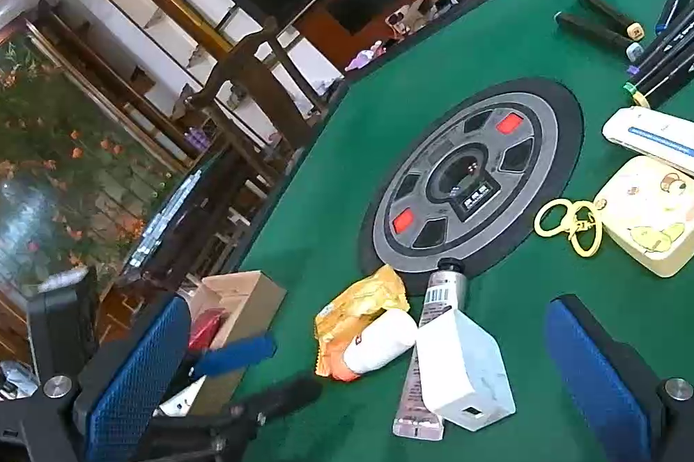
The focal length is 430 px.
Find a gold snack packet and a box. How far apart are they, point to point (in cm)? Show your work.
Gold snack packet: at (366, 298), depth ~ 28.7 cm
Box: at (467, 389), depth ~ 15.8 cm
Offset across the image ~ 4.2 cm
Depth offset = 28.7 - 15.8 = 12.9 cm
Total distance = sqrt(offset across the image**2 + depth offset**2) = sqrt(4.2**2 + 12.9**2) = 13.6 cm
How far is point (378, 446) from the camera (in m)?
0.215
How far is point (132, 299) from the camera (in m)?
2.598
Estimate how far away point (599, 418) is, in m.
0.073
